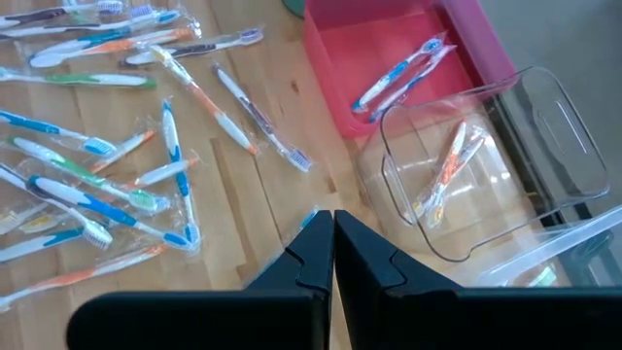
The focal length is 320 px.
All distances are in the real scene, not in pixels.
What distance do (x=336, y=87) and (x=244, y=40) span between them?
0.15 m

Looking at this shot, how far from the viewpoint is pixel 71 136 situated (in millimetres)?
351

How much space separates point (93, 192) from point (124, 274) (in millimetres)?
93

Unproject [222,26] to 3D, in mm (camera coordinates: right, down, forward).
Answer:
(-120, -200, 433)

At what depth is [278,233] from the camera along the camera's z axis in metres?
0.38

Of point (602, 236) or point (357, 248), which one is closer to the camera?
point (357, 248)

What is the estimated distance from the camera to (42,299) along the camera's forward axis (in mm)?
311

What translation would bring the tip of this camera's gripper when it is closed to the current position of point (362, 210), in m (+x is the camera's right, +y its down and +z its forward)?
(0.056, 0.029, 0.294)

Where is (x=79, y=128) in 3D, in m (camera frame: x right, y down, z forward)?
(-0.262, -0.050, 0.358)

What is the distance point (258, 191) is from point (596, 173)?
396 millimetres

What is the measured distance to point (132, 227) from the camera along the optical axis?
1.092ft

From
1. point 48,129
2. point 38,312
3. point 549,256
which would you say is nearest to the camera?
point 549,256

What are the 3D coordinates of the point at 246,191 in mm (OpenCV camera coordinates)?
(-76, 22, 381)

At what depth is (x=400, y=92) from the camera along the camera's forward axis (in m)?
0.45

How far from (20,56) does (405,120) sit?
0.47 m

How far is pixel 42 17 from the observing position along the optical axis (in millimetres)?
379

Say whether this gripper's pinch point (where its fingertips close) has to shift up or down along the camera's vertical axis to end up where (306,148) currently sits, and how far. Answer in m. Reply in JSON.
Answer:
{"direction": "up", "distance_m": 0.050}

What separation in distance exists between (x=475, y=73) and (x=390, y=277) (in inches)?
19.93

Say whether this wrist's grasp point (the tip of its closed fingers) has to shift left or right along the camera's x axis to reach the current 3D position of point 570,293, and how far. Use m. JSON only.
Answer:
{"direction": "right", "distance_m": 0.019}

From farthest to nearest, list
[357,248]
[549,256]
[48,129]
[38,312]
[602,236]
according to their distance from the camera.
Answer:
[602,236]
[48,129]
[38,312]
[549,256]
[357,248]

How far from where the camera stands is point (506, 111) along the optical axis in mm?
462

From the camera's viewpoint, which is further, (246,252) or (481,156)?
(481,156)

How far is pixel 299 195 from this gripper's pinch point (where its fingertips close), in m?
0.28

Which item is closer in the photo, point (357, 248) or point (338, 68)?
point (357, 248)

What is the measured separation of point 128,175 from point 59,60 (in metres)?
0.16

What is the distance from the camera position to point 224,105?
0.40 m

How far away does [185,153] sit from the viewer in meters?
0.38
